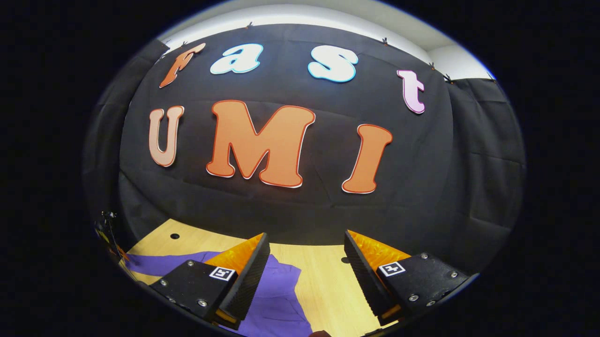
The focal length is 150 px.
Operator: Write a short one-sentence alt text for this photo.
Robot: A fisheye view shows a two-jawed gripper over a wooden table with purple fabric, facing a black backdrop with large colourful letters.
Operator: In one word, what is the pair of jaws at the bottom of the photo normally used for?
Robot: Gripping
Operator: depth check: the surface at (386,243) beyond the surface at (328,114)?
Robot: Yep
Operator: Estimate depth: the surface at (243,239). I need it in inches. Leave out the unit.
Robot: 25.1
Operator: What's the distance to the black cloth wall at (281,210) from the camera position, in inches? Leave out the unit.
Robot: 22.4
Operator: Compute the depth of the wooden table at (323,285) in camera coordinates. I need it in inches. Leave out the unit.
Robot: 15.9
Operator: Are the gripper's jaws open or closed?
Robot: Open
